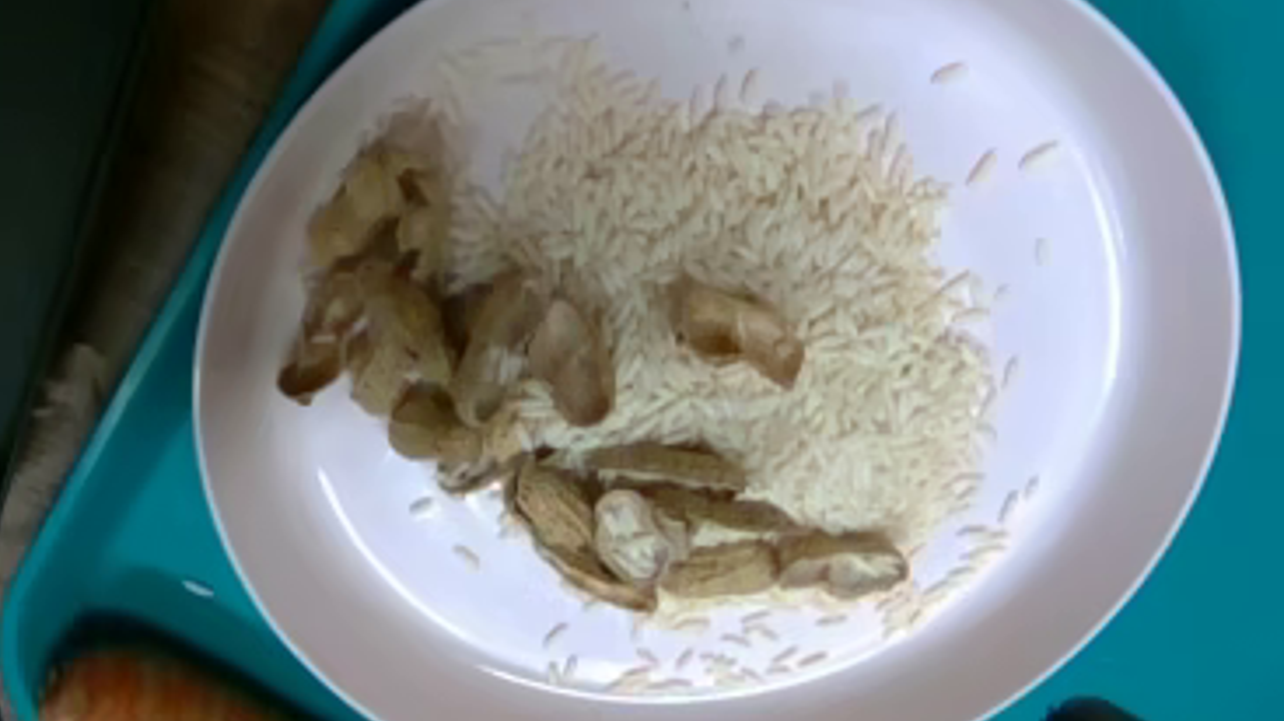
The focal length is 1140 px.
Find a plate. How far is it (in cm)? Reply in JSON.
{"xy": [844, 1], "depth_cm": 18.4}
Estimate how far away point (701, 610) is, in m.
0.242
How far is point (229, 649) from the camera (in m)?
0.251
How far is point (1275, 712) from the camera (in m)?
0.268
